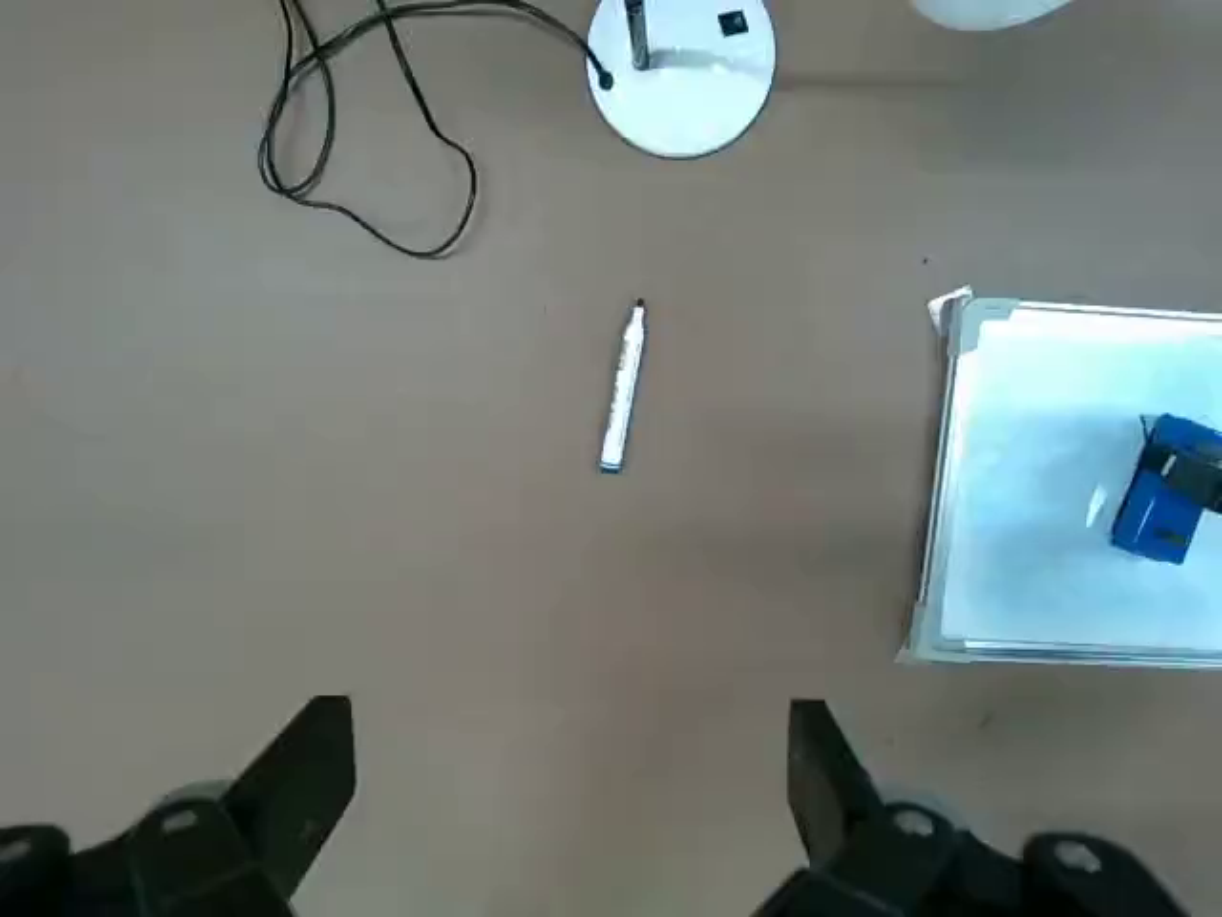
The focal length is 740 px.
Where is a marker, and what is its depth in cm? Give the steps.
Pixel: (634, 333)
Edges: (609, 473), (640, 300)
Size in the image = √((640 - 609)² + (473 - 300)²) = 176 px
True size ≈ 13.6 cm
Distance from the camera = focal length · true size / size in the image = 740 · 13.6 / 176 = 57.2 cm
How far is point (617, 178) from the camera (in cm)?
56.1
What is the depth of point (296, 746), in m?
0.118
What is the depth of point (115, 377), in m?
0.577
